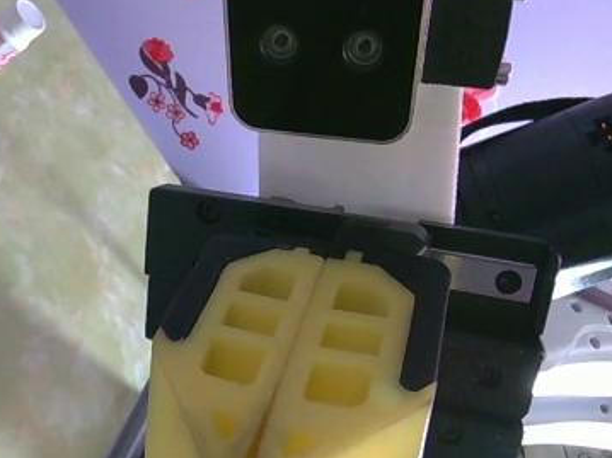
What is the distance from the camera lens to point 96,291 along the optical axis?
47.4 centimetres

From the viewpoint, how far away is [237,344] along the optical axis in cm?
11.8

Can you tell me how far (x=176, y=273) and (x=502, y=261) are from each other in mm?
80

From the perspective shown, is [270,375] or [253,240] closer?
[270,375]

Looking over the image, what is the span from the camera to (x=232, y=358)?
118 mm

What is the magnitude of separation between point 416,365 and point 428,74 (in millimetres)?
65

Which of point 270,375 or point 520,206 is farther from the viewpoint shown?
point 520,206

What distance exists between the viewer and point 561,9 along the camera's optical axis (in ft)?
1.991

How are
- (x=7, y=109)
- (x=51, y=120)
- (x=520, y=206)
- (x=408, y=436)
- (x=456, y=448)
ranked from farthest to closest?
(x=51, y=120)
(x=7, y=109)
(x=520, y=206)
(x=456, y=448)
(x=408, y=436)

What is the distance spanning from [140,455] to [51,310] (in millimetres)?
115

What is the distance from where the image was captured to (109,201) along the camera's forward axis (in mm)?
532

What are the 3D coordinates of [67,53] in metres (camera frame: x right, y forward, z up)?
(-0.204, 0.564, 0.150)

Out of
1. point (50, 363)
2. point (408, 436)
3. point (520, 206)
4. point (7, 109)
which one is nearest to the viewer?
point (408, 436)

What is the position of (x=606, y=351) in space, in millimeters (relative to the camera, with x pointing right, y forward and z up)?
(142, 331, -59)

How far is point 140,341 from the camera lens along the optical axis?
0.495 metres

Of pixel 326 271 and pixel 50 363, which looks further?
pixel 50 363

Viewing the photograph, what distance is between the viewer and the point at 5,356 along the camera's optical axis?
380mm

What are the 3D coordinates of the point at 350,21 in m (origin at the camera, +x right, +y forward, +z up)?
(0.009, 0.142, 0.042)

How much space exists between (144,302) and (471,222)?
1.144 ft

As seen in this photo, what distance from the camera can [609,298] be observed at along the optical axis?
347 millimetres

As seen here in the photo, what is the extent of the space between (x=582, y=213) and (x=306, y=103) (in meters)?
0.112

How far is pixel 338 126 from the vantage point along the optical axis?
0.155m

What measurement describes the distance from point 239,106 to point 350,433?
0.277 feet
